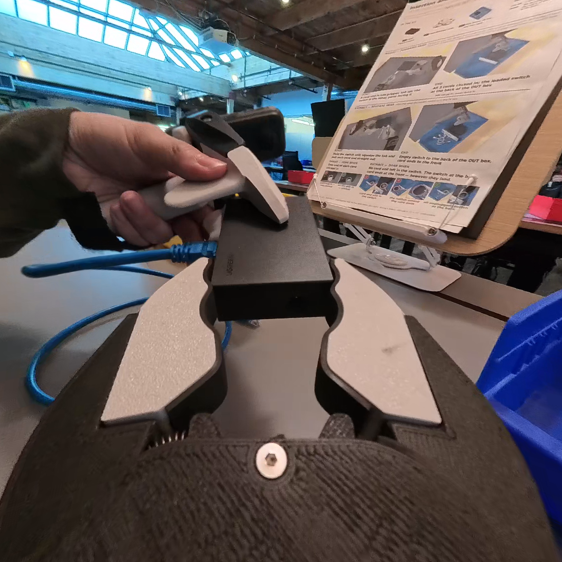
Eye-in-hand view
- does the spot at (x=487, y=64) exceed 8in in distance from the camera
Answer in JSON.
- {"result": true}
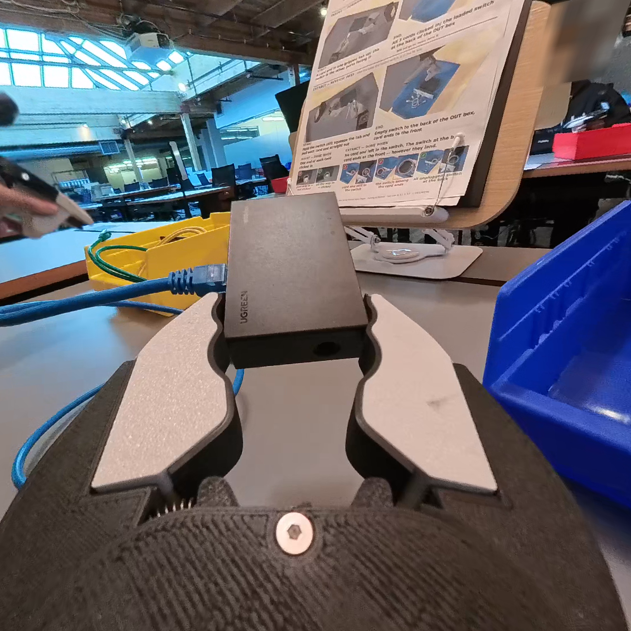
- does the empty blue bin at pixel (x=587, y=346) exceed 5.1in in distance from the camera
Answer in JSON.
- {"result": true}
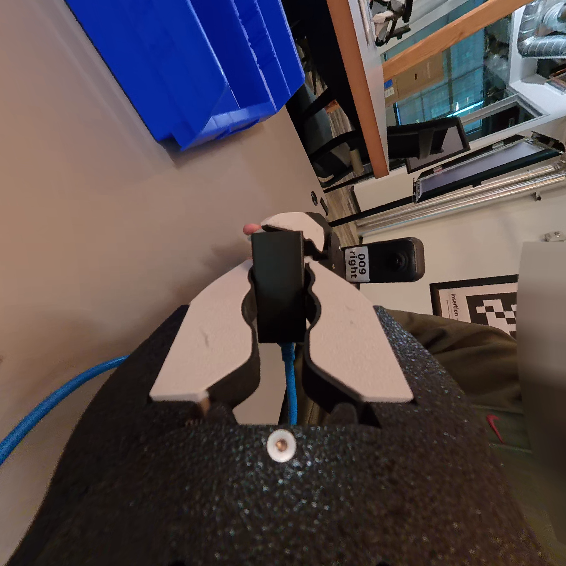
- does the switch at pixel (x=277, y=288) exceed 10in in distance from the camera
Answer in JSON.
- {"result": false}
